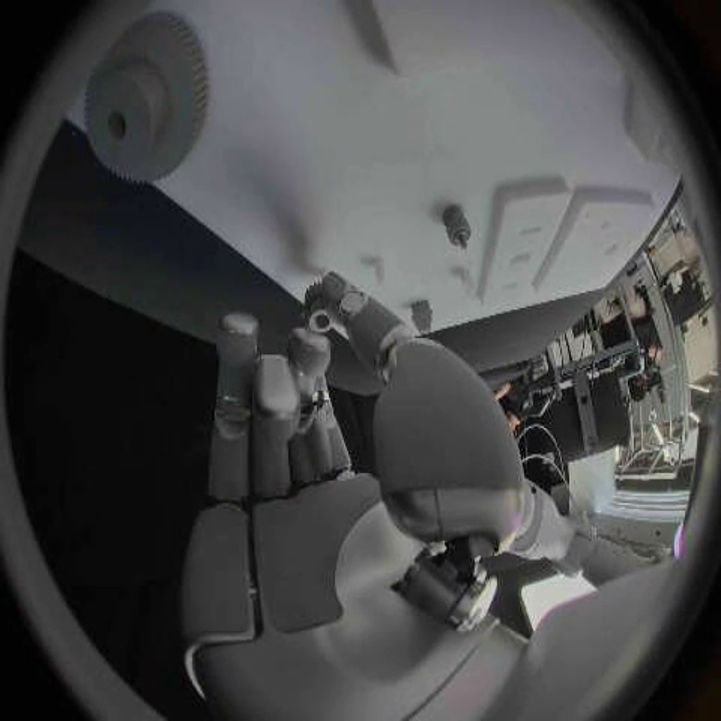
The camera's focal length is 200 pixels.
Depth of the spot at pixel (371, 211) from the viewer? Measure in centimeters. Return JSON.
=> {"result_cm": 10.2}
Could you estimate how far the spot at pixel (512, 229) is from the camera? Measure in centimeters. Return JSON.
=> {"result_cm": 9.9}
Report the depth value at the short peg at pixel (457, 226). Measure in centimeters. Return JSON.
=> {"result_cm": 9.5}
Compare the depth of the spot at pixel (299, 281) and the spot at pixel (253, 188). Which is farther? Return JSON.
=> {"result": "spot at pixel (299, 281)"}
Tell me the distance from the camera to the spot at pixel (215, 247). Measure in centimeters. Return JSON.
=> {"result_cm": 10.9}
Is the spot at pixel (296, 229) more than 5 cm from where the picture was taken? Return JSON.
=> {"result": true}
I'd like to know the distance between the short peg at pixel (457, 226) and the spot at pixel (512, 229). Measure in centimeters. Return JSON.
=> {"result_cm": 5.0}
